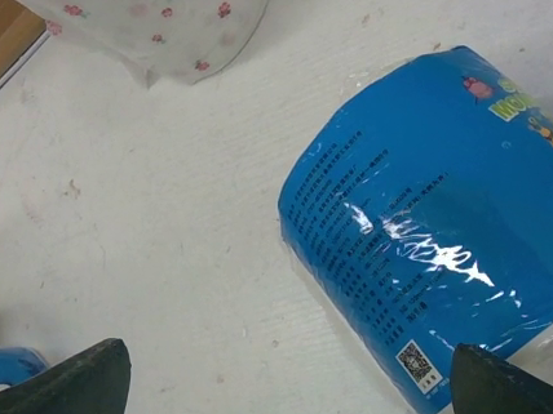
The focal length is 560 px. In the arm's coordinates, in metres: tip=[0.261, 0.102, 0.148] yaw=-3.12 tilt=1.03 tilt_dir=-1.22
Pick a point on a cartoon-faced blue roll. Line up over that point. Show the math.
Cartoon-faced blue roll: at (473, 237)
Where the gripper would land: (367, 345)
Error right in the image ≈ 0.041 m
Error up in the image ≈ 0.033 m
Image right, in the arm's axes = (cos(yaw), sin(yaw)) = (cos(-3.12), sin(-3.12)) = (-1.000, -0.022)
Image up, in the arm's axes = (-sin(yaw), cos(yaw)) = (0.022, -1.000)
Move = error right · image right + error up · image up = 0.041 · (-1.000, -0.022) + 0.033 · (0.022, -1.000) = (-0.040, -0.034) m
Target = tip + move = (0.261, 0.102) + (-0.040, -0.034) = (0.221, 0.068) m
Distance to move = √((-0.040)² + (-0.034)²) = 0.052 m
Lined up already (within 0.02 m)? 0.052 ≥ 0.02, so no
